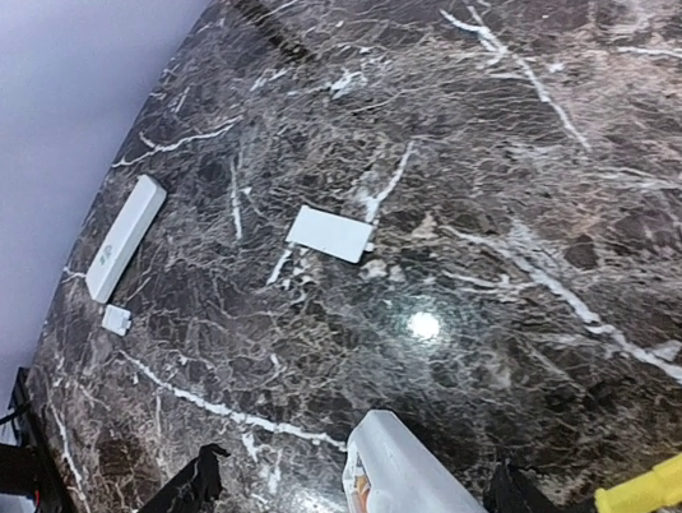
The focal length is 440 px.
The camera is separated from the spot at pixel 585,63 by 8.2 inches.
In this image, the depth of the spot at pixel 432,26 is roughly 11.3 inches.
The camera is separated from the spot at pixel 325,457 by 8.5 inches.
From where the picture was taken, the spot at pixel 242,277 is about 11.8 inches away.
